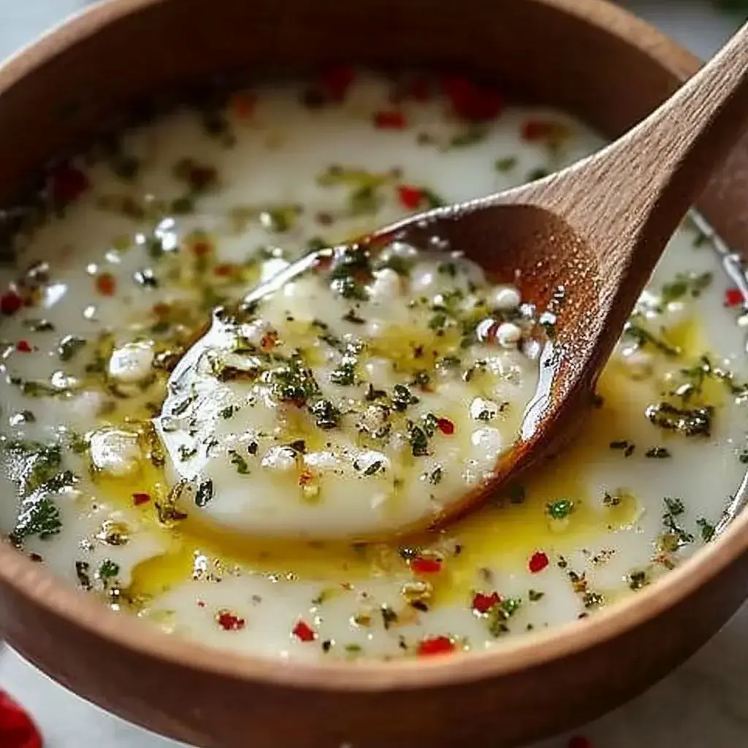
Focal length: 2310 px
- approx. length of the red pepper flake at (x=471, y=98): 0.5in
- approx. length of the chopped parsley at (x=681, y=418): 0.4in
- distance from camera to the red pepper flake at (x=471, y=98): 17.3in
